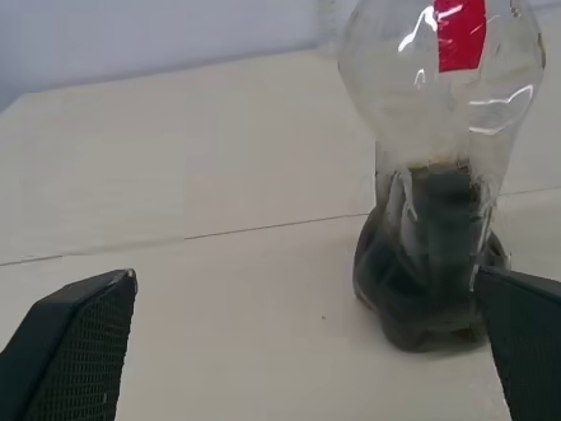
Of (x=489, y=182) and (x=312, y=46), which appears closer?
(x=489, y=182)

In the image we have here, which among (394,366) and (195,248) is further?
(195,248)

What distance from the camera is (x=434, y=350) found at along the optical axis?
195mm

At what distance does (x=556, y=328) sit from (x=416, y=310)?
4.76 inches

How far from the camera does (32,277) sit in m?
0.290

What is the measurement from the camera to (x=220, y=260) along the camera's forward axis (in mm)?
275

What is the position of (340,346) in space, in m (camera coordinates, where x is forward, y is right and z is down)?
(0.205, 0.025, 0.056)

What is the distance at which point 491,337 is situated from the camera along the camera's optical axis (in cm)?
9.6

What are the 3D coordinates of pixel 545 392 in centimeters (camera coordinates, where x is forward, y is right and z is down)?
(7.6, 4.1, 2.8)

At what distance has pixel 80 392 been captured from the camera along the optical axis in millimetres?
70

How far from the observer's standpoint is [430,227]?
179 mm

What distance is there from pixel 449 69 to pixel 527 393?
0.106 metres

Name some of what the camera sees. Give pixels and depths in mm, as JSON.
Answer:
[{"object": "little dark drink", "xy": [428, 275], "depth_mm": 188}]

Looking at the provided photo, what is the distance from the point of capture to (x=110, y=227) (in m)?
0.323

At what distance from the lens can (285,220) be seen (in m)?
0.295

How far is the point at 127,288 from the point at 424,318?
0.130 metres

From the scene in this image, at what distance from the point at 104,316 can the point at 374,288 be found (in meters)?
0.140

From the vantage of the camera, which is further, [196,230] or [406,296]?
[196,230]
